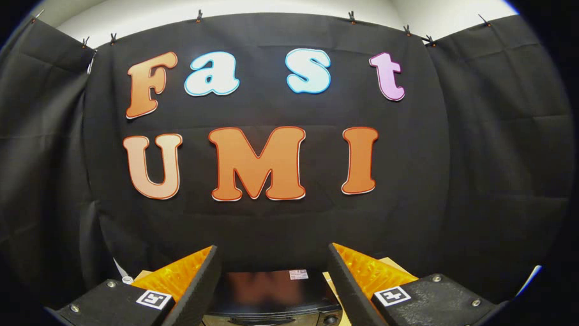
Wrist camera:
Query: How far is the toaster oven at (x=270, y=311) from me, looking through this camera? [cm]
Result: 33.3 centimeters
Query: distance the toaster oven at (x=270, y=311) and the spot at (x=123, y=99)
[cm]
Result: 105.0 centimeters
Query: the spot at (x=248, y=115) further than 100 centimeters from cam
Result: nope
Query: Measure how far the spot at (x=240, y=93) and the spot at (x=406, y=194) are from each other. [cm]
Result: 83.9 centimeters
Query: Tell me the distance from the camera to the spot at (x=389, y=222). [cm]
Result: 80.5 centimeters
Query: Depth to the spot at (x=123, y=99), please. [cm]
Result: 68.0 centimeters
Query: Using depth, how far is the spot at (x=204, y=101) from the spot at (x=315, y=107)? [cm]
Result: 42.1 centimeters
